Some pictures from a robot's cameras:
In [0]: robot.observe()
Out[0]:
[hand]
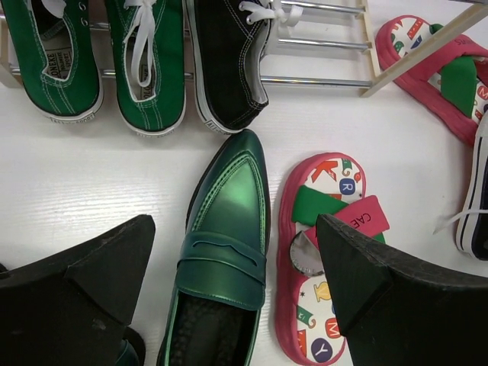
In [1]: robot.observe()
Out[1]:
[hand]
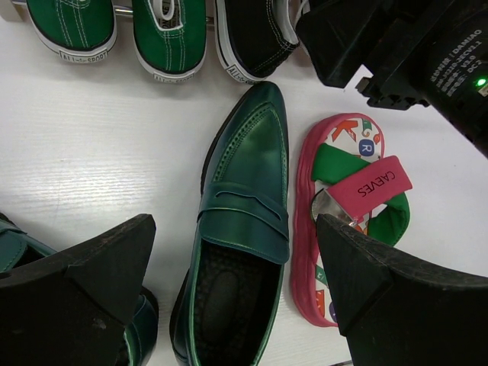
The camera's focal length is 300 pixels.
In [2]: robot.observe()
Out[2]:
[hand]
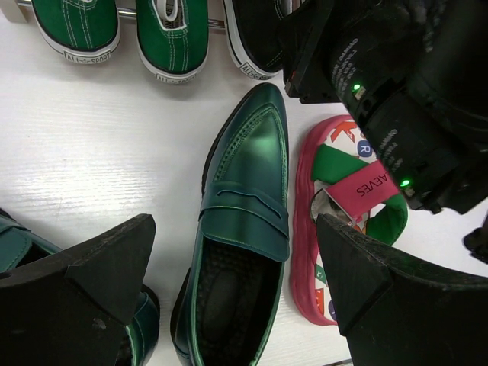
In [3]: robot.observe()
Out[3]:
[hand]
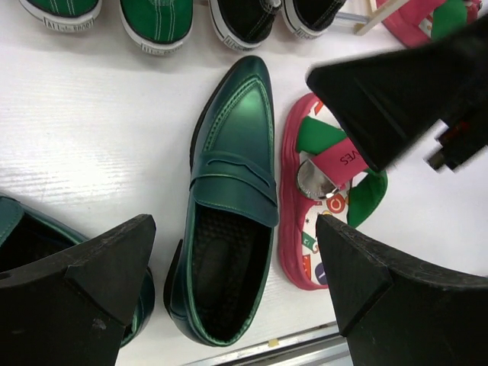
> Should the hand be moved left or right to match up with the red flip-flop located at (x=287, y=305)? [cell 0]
right
